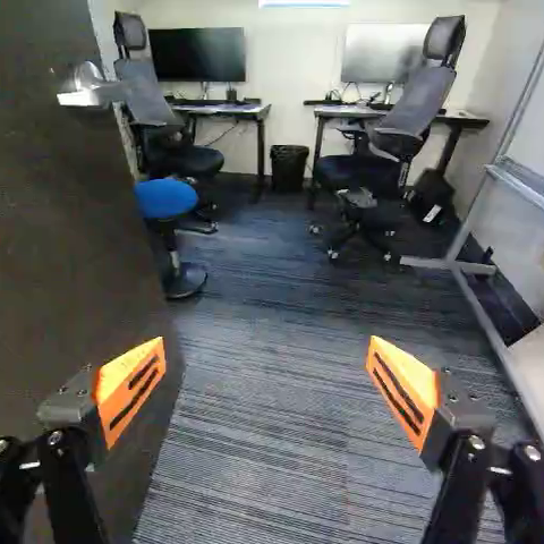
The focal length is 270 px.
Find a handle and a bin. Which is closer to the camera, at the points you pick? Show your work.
Handle: pixel (86, 91), depth ≈ 43.6 cm
Bin: pixel (287, 169), depth ≈ 260.0 cm
Compare the depths: 43.6 < 260.0
Closer: handle
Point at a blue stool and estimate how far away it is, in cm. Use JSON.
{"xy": [167, 200], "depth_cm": 116.5}
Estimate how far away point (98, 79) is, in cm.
51.9
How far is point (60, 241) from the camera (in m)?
0.474
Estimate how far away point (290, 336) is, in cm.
130.2
